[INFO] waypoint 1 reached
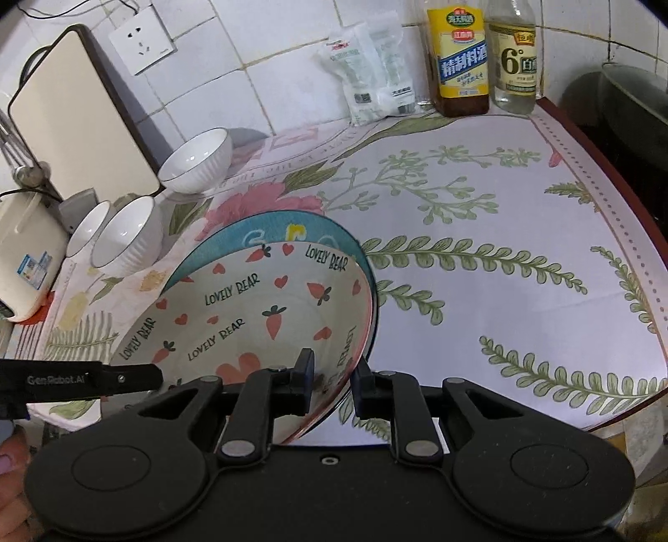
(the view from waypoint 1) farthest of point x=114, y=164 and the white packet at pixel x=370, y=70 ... point x=114, y=164
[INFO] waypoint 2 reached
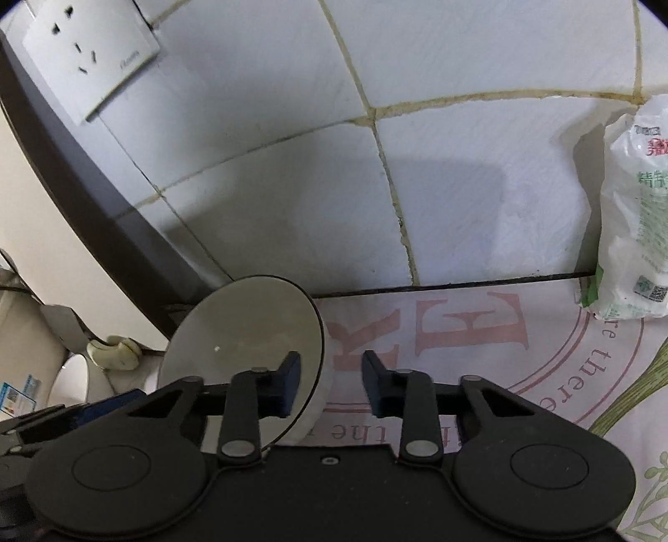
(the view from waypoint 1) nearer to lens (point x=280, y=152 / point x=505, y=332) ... point x=505, y=332
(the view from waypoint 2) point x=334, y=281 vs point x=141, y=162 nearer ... point x=141, y=162
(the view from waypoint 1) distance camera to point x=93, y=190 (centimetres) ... 46
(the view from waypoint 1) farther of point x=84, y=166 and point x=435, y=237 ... point x=84, y=166
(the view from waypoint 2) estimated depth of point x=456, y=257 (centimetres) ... 21
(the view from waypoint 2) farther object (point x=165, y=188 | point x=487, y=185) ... point x=165, y=188
